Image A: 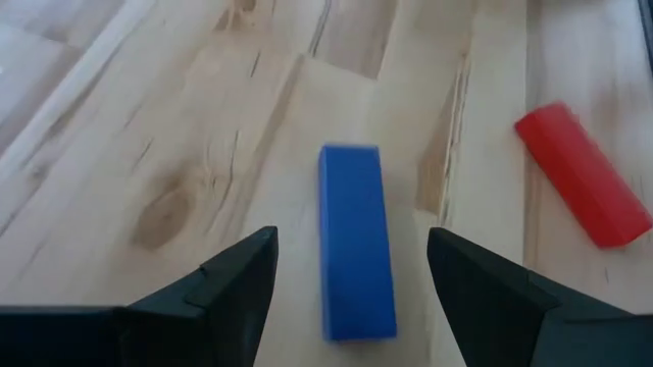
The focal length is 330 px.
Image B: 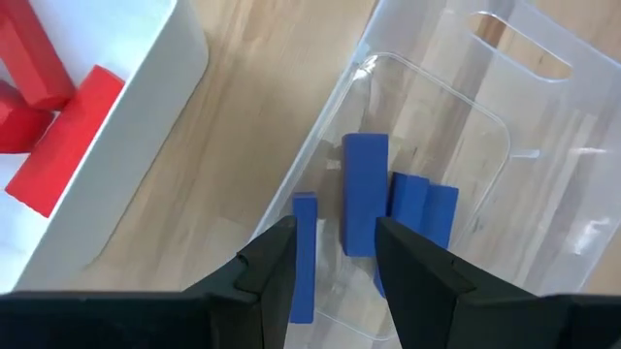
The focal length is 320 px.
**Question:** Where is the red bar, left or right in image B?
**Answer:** left

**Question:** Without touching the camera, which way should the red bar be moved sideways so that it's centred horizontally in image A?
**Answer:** left

